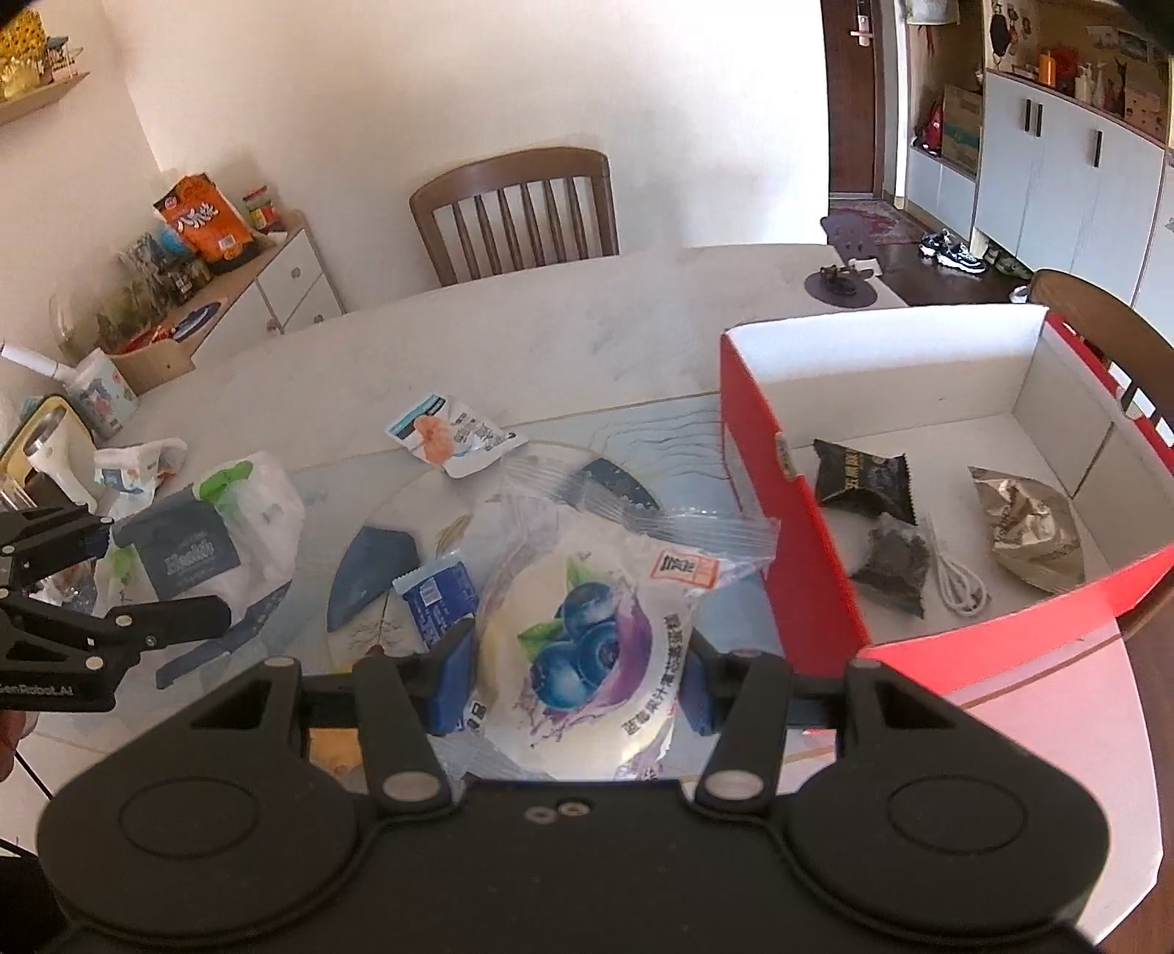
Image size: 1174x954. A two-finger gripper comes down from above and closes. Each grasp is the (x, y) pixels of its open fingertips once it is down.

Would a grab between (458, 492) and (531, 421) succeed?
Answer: No

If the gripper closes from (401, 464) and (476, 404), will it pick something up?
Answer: Yes

